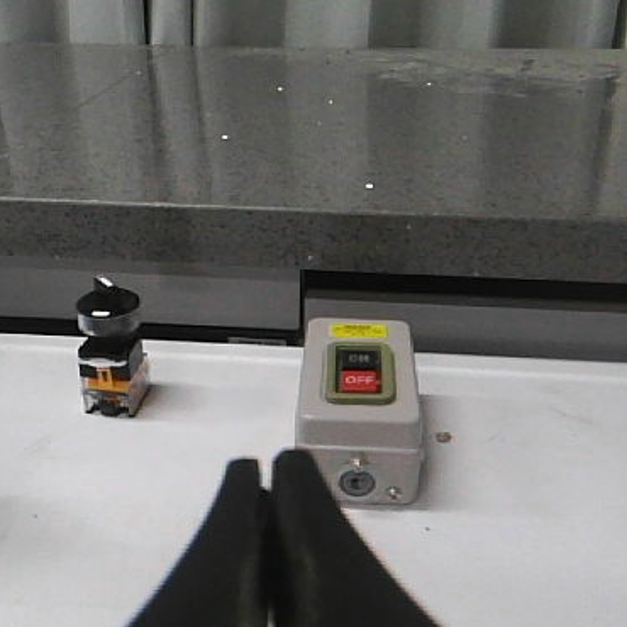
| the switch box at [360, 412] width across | 0.06 meters |
